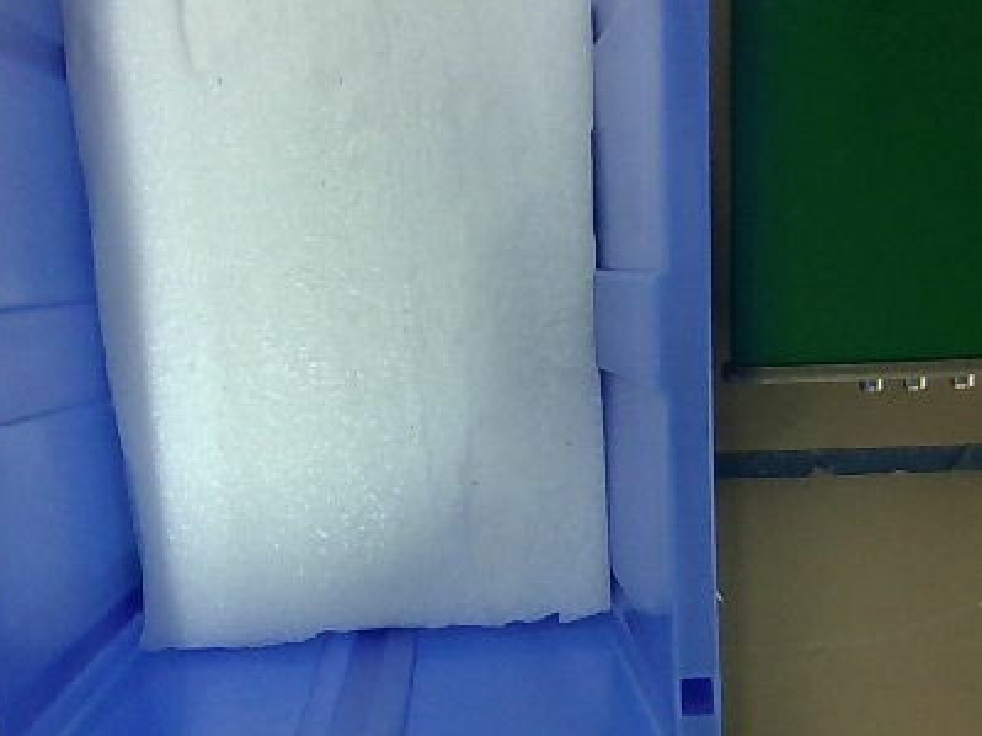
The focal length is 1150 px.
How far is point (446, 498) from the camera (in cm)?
40.3
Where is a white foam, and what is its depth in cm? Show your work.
Pixel: (331, 89)
Endpoints: (99, 271), (591, 256)
Size in the image = √((591 − 99)² + (271 − 256)²) = 492 px
Actual size ≈ 16.6 cm
Distance = focal length × actual size ÷ size in the image = 1150 × 16.6 ÷ 492 = 38.8 cm
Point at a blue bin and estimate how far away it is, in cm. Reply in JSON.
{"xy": [89, 732], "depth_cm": 35.4}
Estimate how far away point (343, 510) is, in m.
0.404
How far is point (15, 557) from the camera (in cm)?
33.2
